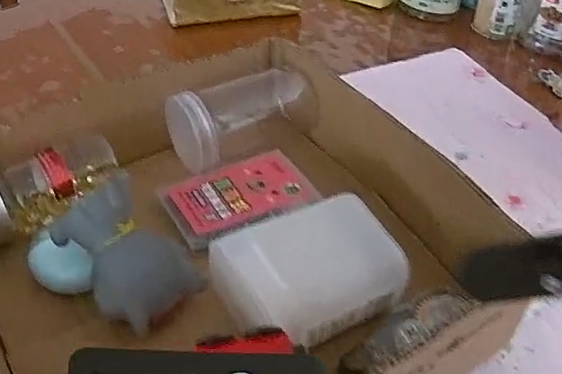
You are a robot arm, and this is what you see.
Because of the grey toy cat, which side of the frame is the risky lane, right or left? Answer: Left.
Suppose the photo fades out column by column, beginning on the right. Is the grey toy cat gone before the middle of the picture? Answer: No.
